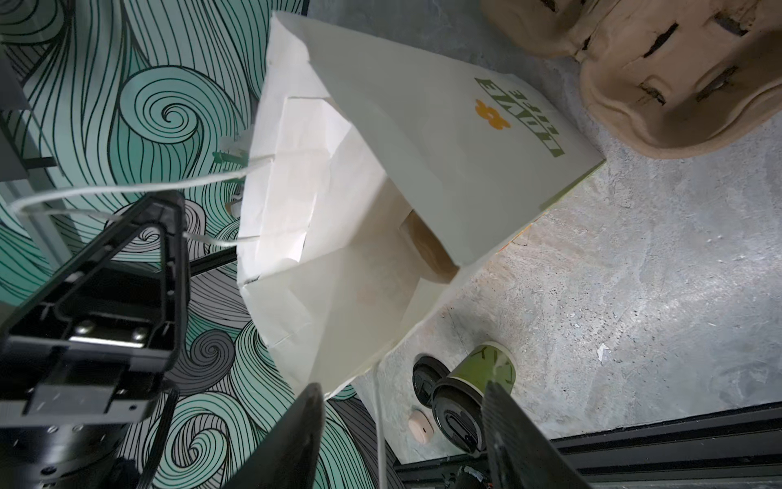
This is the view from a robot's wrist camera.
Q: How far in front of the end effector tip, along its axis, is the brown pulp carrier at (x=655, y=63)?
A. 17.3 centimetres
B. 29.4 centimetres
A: A
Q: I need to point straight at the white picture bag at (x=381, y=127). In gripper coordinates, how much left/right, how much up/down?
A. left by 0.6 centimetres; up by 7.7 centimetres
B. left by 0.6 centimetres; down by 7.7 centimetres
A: A
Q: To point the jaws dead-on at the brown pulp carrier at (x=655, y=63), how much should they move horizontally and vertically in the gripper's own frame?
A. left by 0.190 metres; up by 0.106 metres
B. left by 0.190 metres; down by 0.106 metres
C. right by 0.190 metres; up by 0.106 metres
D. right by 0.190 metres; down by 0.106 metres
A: C
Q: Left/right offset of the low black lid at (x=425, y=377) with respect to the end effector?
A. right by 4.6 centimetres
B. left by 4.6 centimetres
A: A
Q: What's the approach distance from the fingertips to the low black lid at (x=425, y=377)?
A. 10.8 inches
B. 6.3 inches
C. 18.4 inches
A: A
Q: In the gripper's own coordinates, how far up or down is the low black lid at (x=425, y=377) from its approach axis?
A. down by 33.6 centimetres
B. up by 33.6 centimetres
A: A
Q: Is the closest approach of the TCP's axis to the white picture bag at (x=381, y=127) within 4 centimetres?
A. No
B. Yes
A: A
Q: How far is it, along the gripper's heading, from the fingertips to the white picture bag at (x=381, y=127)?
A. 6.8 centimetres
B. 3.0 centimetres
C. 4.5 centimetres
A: C
